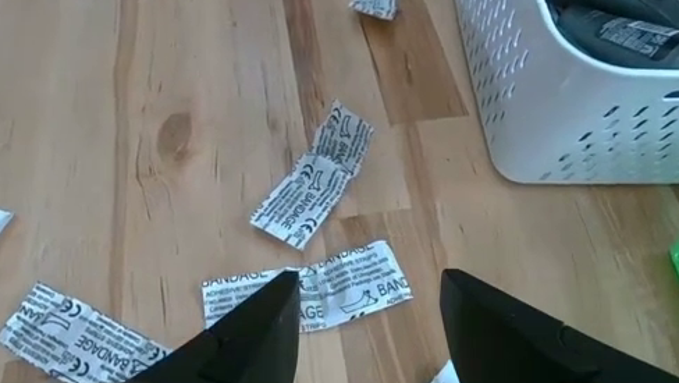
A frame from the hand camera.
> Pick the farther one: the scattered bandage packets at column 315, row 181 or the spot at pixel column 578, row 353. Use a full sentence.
For the scattered bandage packets at column 315, row 181 versus the spot at pixel column 578, row 353, the deeper object is the scattered bandage packets at column 315, row 181.
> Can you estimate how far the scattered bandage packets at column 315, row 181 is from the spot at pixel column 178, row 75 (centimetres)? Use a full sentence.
The Euclidean distance from the spot at pixel column 178, row 75 to the scattered bandage packets at column 315, row 181 measures 10.2 centimetres.
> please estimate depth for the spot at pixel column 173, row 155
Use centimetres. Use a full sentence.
The spot at pixel column 173, row 155 appears at a camera distance of 22.2 centimetres.
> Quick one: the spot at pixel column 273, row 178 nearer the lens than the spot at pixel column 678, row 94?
nope
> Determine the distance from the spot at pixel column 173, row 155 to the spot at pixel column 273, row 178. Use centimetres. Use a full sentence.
distance from the spot at pixel column 173, row 155 to the spot at pixel column 273, row 178 is roughly 5.2 centimetres
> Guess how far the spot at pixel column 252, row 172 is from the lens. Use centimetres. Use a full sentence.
In camera coordinates, the spot at pixel column 252, row 172 has a depth of 21.9 centimetres.
